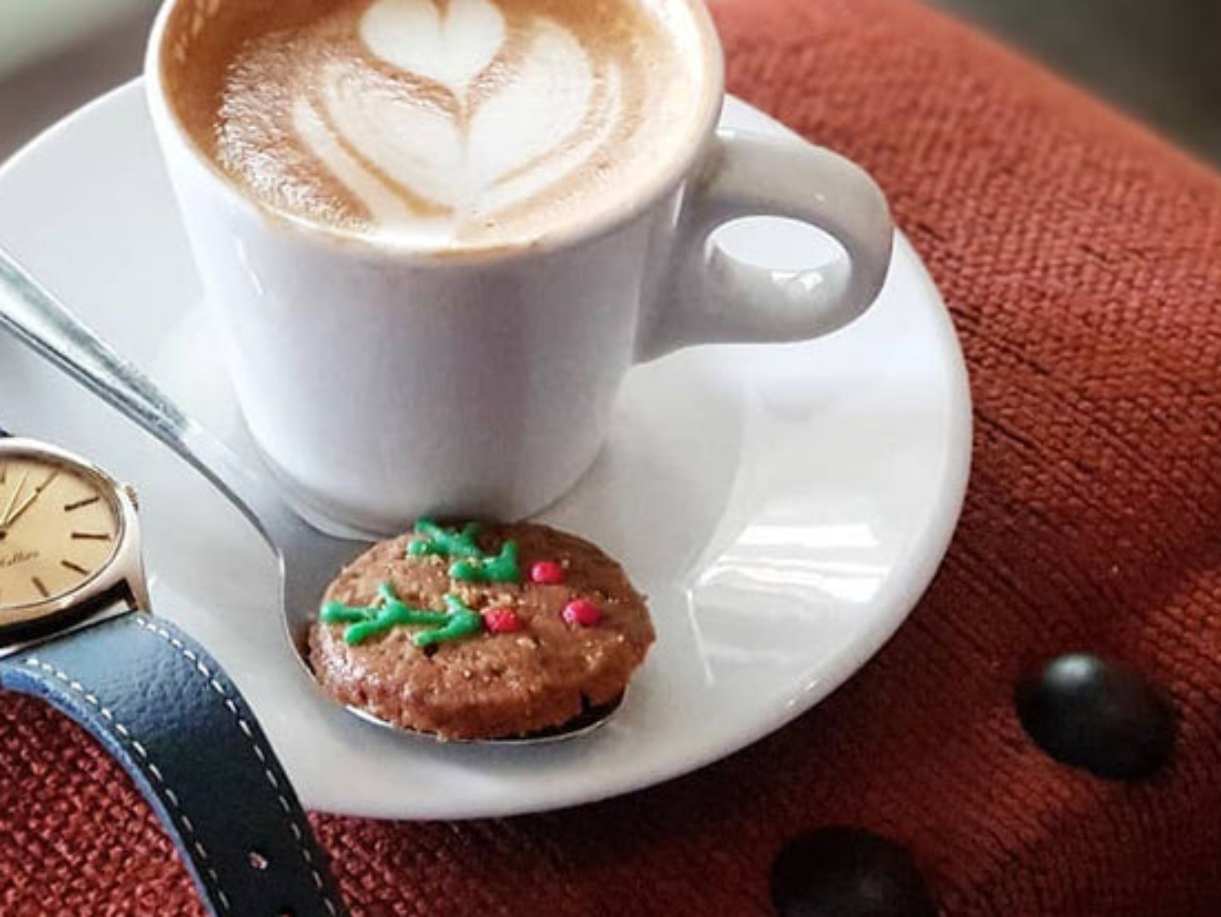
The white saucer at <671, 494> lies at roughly 398 mm from the camera.
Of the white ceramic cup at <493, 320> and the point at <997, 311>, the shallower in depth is the white ceramic cup at <493, 320>.
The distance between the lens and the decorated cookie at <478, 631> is 367 mm.
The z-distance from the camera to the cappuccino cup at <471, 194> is 389 mm.
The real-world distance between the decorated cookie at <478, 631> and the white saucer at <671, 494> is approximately 41 mm.
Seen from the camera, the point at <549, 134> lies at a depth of 396 mm.
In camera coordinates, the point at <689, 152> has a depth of 378 mm.
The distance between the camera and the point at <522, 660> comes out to 362 mm.
